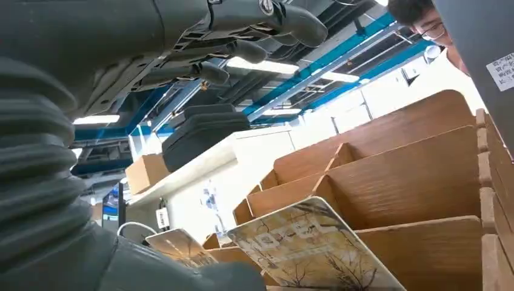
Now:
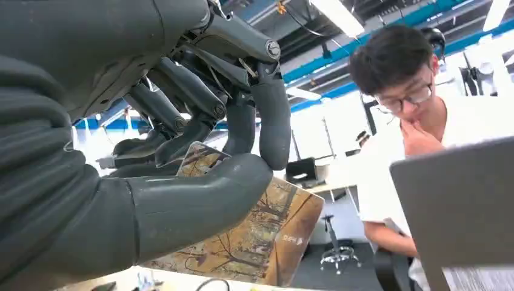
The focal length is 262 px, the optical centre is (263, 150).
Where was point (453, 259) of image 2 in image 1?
[494, 52]
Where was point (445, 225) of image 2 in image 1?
[484, 22]
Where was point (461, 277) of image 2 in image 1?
[504, 66]
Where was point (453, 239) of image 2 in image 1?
[492, 33]
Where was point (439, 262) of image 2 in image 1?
[482, 60]
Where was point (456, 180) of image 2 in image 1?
out of view
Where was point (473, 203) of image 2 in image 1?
out of view
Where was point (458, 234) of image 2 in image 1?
[496, 25]
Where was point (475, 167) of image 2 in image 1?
out of view
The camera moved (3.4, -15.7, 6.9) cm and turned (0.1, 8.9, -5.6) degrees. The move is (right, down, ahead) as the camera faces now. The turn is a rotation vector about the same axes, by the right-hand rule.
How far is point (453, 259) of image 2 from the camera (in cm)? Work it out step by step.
Match in image 1: (494, 52)
Lens distortion: small
Without the rotation = (494, 52) rotated by (-0.1, -8.9, 5.6) degrees = (437, 82)
Shift in y = 82 − 259 = -177 px
Pixels from centre = 82 − 150 = -68 px
Depth = (focal length × move down − pixels from centre × move ahead) / shift = (262 × (-15.7) − (-68) × 6.9) / (-177) = (-4113.4 − (-469.2)) / (-177) = -3644.2 / (-177) = 20.6 cm
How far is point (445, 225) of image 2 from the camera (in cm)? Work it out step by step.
Match in image 1: (484, 22)
Lens distortion: small
Without the rotation = (484, 22) rotated by (-0.1, -8.9, 5.6) degrees = (432, 54)
Shift in y = 54 − 225 = -171 px
Pixels from centre = 54 − 150 = -96 px
Depth = (focal length × move down − pixels from centre × move ahead) / shift = (262 × (-15.7) − (-96) × 6.9) / (-171) = (-4113.4 − (-662.4)) / (-171) = -3451 / (-171) = 20.2 cm
